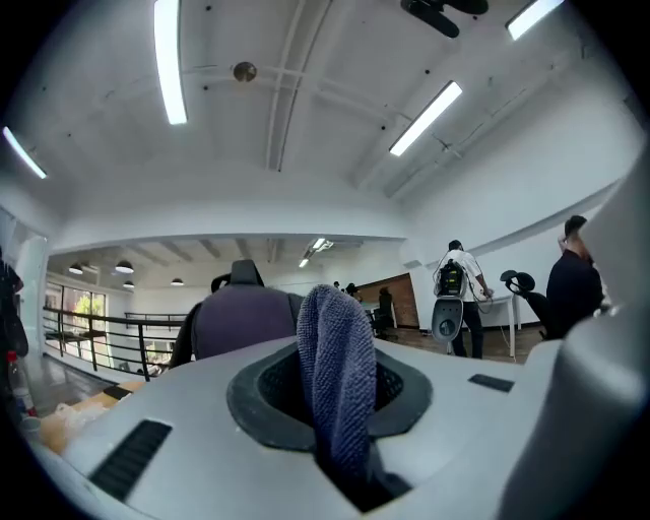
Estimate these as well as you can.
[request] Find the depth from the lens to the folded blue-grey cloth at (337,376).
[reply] about 2.4 in
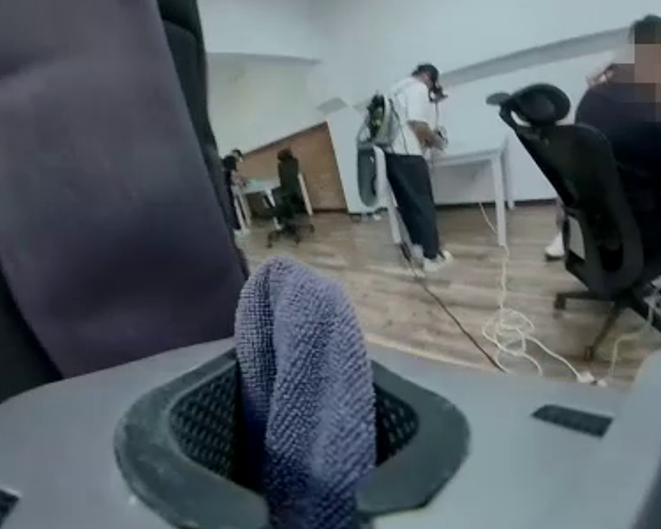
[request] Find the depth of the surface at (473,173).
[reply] about 105.0 in
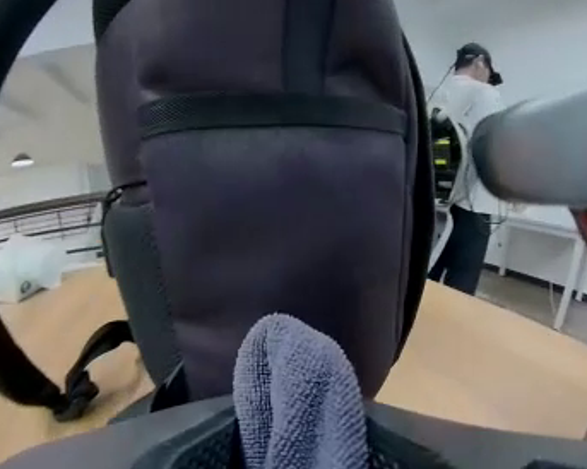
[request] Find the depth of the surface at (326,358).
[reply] about 2.8 in
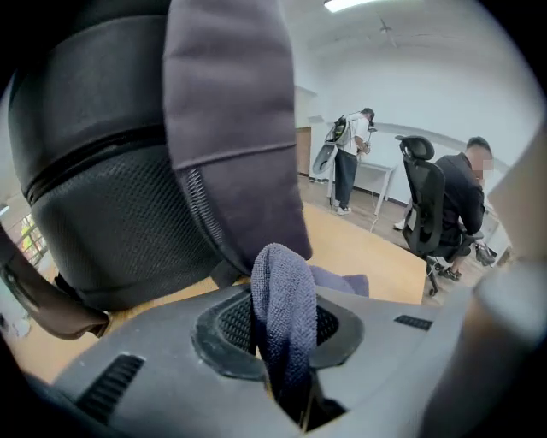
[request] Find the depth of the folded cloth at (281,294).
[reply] about 2.6 in
